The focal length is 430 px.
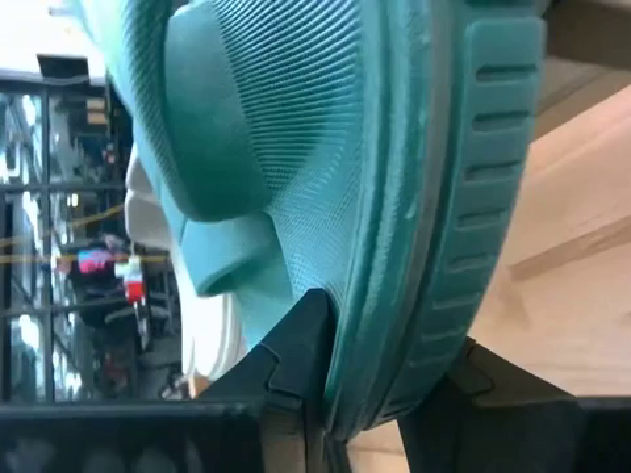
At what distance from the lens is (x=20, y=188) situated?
165.67 inches

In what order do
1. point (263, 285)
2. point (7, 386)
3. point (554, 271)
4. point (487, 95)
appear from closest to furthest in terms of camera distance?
point (487, 95) → point (263, 285) → point (554, 271) → point (7, 386)

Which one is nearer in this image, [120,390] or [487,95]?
[487,95]

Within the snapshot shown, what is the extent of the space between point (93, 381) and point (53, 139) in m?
2.406

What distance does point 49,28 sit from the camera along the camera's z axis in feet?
13.532

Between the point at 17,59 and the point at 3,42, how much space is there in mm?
180

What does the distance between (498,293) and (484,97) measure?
10.13 inches

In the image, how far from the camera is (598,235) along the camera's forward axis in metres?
0.223

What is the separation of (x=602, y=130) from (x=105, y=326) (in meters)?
4.622

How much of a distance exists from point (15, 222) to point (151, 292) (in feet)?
5.212

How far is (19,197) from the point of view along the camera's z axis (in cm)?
419.9

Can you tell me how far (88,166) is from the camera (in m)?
4.328

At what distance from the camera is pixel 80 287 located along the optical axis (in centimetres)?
417.2

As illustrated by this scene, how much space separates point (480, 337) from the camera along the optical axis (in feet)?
0.995

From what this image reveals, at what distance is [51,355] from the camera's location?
4041mm

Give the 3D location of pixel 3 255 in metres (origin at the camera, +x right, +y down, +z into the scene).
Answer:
(-2.973, 0.182, 4.097)

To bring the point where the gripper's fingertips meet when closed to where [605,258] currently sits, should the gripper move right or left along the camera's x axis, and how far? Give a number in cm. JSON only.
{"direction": "right", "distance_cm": 14.0}

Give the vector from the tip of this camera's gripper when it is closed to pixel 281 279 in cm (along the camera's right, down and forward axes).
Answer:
(-2.3, -0.5, 2.1)

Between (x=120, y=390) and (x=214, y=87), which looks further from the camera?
(x=120, y=390)

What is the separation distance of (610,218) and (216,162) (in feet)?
0.672

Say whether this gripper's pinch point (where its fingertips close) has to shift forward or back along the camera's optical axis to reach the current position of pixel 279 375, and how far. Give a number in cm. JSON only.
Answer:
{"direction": "back", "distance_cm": 4.6}

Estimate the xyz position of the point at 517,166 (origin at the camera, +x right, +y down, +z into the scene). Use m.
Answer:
(0.028, -0.010, 0.060)

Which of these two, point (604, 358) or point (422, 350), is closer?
point (422, 350)

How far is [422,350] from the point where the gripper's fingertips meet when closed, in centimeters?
4.2

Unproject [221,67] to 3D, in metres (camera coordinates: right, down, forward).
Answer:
(-0.025, -0.045, 0.114)

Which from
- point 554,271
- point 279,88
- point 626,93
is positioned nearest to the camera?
point 279,88

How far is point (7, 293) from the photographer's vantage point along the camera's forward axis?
159.05 inches
